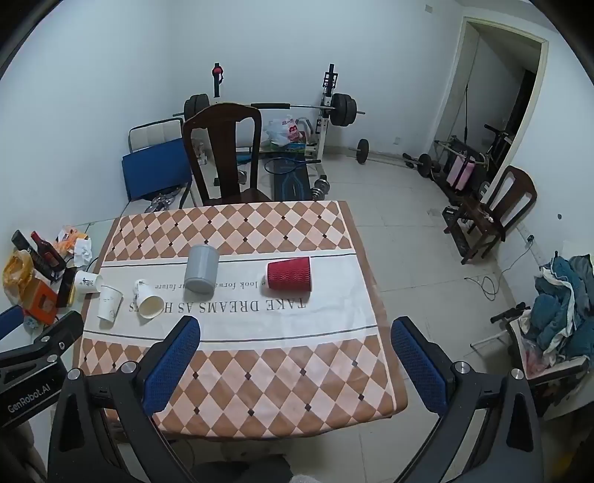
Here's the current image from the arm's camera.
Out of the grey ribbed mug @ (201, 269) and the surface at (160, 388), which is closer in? It's the surface at (160, 388).
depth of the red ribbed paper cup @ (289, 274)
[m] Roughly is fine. It's 0.52 m away.
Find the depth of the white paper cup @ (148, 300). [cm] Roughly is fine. I'd estimate 46 cm.
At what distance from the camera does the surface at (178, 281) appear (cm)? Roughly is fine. I'd say 56 cm.
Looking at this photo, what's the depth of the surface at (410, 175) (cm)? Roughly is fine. It's roughly 243 cm from the lens.
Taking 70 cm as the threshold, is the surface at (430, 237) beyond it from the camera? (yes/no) yes
